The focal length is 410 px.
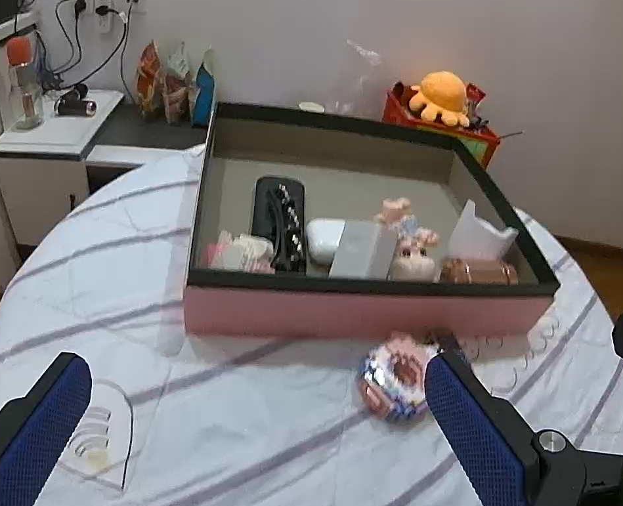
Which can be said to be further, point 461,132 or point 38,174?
point 461,132

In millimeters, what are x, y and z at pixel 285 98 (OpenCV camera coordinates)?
(-74, -482, 1202)

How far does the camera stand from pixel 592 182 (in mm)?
1546

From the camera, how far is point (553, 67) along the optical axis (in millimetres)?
1170

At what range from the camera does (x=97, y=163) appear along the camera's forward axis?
88.9 centimetres

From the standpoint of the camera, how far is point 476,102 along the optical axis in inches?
47.02

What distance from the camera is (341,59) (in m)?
1.098

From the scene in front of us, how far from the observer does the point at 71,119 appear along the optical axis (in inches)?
36.90

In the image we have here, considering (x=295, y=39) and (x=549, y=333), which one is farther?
(x=295, y=39)

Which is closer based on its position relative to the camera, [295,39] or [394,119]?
[295,39]

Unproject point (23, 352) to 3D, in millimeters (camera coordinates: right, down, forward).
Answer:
(-179, 66, 203)

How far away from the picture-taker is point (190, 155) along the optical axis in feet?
1.325

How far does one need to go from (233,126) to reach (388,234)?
21.3 centimetres

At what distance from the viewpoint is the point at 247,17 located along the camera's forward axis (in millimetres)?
1018

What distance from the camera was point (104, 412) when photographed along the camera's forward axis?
0.637 feet

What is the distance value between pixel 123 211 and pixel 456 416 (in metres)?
0.309

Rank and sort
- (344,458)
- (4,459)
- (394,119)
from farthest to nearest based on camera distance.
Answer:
(394,119), (344,458), (4,459)

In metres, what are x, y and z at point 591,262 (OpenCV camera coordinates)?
(1.523, 0.063, 1.804)

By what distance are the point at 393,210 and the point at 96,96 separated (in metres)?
1.139

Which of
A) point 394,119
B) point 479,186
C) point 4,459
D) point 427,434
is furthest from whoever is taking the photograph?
point 394,119

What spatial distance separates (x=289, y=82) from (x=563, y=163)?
1201mm

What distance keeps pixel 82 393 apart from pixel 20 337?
17.0 centimetres

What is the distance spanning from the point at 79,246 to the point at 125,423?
0.505 feet
